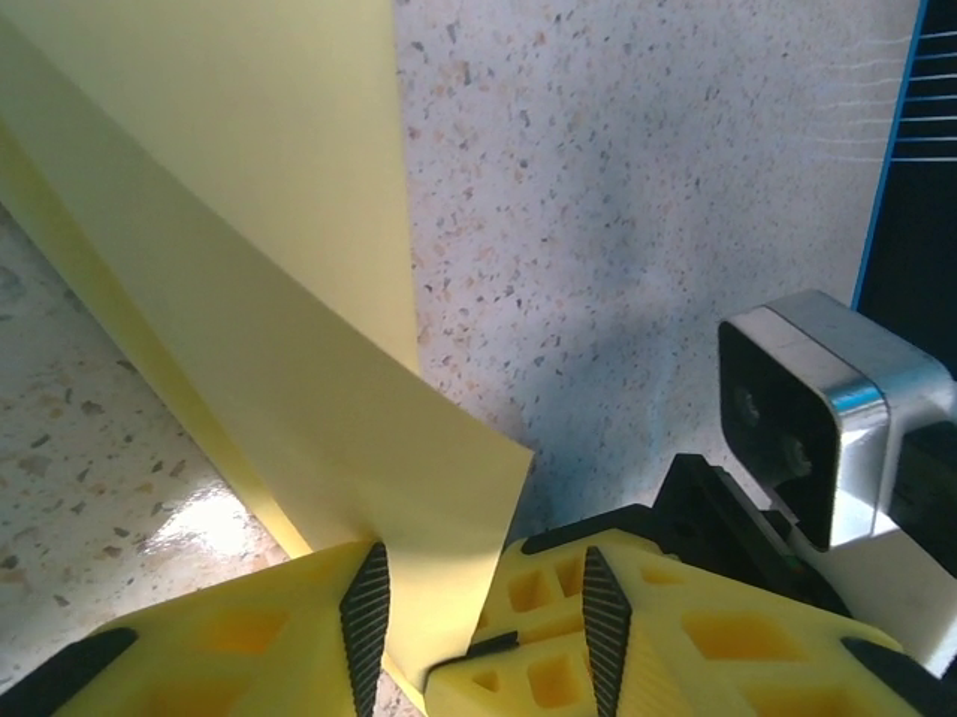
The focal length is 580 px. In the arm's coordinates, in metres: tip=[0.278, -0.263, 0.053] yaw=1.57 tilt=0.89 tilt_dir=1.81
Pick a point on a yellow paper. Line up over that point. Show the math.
Yellow paper: pixel (420, 484)
Spot straight below the gripper: (415, 533)
Error right in the image ≈ 0.002 m
Error up in the image ≈ 0.008 m
Image right, in the arm's axes = (cos(yaw), sin(yaw)) = (cos(1.57), sin(1.57)) = (0.001, 1.000)
Image up, in the arm's axes = (-sin(yaw), cos(yaw)) = (-1.000, 0.001)
Move = error right * image right + error up * image up = 0.002 * (0.001, 1.000) + 0.008 * (-1.000, 0.001) = (-0.008, 0.002) m
Target = tip + move = (0.278, -0.263) + (-0.008, 0.002) = (0.270, -0.261) m
Length of the move = sqrt((-0.008)^2 + 0.002^2) = 0.008 m
Lined up before the move (within 0.02 m)? 0.008 < 0.02, so yes
